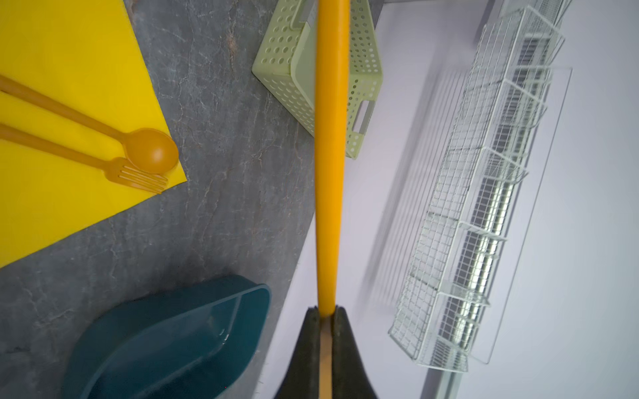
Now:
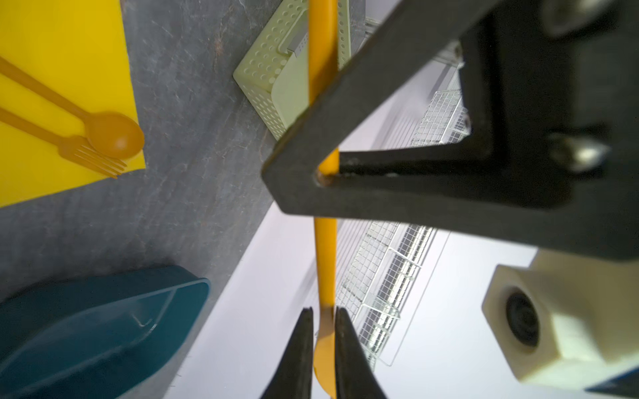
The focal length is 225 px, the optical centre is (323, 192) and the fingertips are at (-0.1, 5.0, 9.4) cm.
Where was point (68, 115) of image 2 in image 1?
[106, 139]
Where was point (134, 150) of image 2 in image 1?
[172, 162]
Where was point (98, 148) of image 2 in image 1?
[139, 167]
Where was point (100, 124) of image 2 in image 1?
[136, 142]
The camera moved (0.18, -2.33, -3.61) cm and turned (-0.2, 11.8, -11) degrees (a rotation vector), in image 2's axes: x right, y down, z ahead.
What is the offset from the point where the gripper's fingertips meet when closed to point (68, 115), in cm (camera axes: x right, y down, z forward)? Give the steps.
Match in image 1: (106, 139)
Lens distortion: small
Without the rotation = (106, 139) rotated by (0.2, -11.8, 11) degrees = (13, 67)
Parallax in x = 13 − 68 = -55 px
Pixels from centre = 13 − 323 = -310 px
Depth = (focal length × move right − pixels from centre × move ahead) / parallax = (225 × 0.18 − (-310) × (-3.61)) / (-55) = (40.5 − 1119.1) / (-55) = -1078.6 / (-55) = 19.6 cm
Right of the camera ≈ -22.4 cm
Down from the camera ≈ -6.2 cm
Offset = (right, down, depth) − fingertips = (-22.4, -6.2, 19.6) − (-0.1, 5.0, 9.4) = (-22.3, -11.2, 10.2) cm
Between the fingers? no
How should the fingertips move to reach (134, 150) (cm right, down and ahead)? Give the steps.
Match in image 1: (172, 162)
Lens distortion: small
Without the rotation = (172, 162) rotated by (0.2, -11.8, 11) degrees = (104, 117)
Parallax in y = 117 − 150 = -33 px
Pixels from centre = 117 − 192 = -75 px
Depth = (focal length × move down − pixels from centre × move ahead) / parallax = (225 × (-2.33) − (-75) × (-3.61)) / (-33) = (-524.25 − 270.75) / (-33) = -795 / (-33) = 24.1 cm
Right of the camera ≈ -20.3 cm
Down from the camera ≈ -4.2 cm
Offset = (right, down, depth) − fingertips = (-20.3, -4.2, 24.1) − (-0.1, 5.0, 9.4) = (-20.2, -9.2, 14.7) cm
Between the fingers? no
